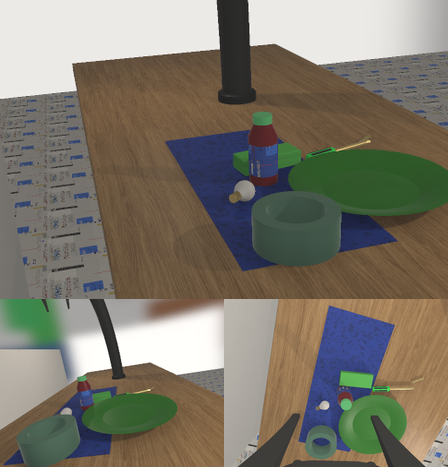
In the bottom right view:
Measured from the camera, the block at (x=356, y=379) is 0.468 m away.
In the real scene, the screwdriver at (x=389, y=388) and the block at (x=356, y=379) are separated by 0.119 m, point to point.
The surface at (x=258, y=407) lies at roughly 1.154 m from the camera.
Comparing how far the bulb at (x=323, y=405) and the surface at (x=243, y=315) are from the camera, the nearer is the bulb at (x=323, y=405).
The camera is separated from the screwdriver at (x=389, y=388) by 0.488 m.
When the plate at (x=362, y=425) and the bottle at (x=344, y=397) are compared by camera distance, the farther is the plate.
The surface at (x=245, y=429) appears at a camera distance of 1.024 m.
